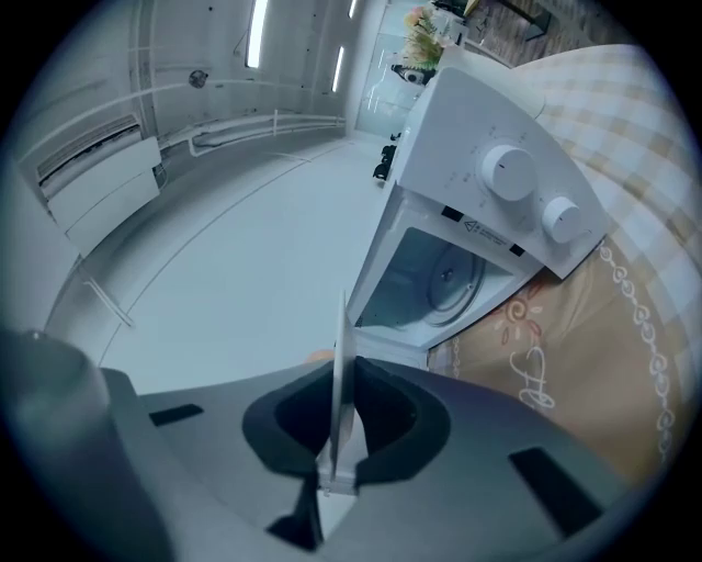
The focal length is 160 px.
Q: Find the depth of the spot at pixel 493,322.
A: 0.234 m
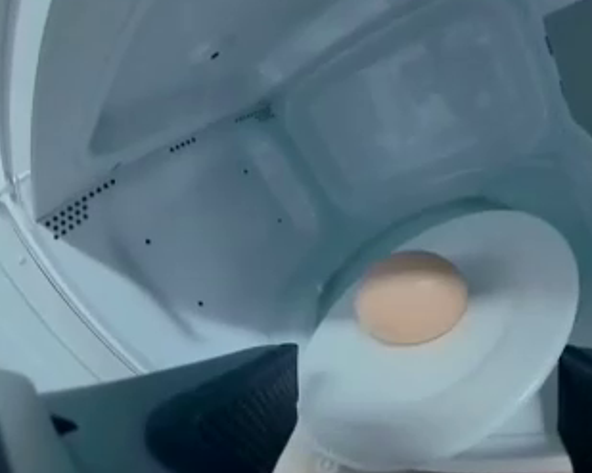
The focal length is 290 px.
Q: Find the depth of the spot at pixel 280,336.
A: 0.247 m
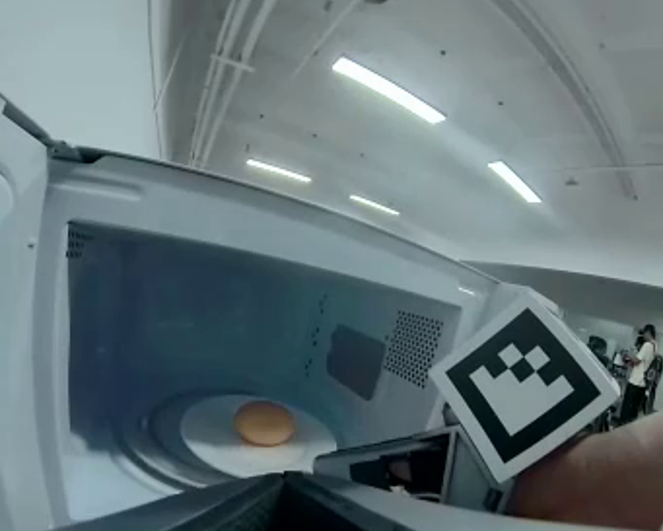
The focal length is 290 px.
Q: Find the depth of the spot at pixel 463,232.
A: 6.432 m
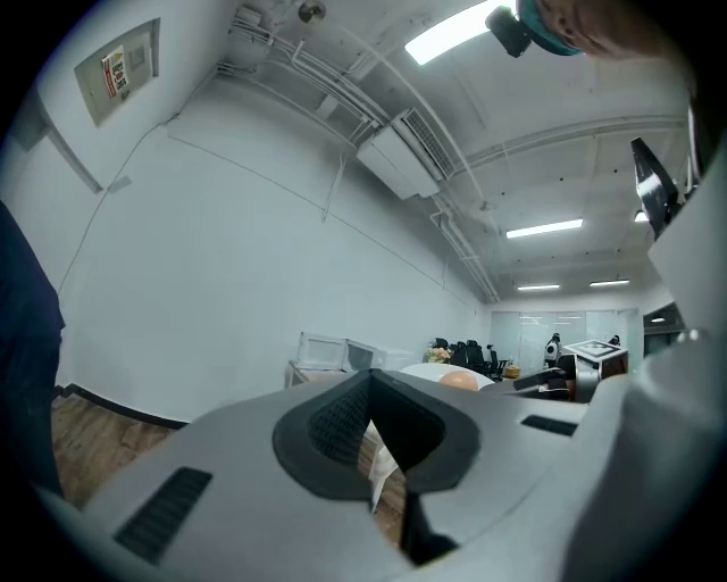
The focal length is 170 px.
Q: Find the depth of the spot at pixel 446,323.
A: 3.281 m
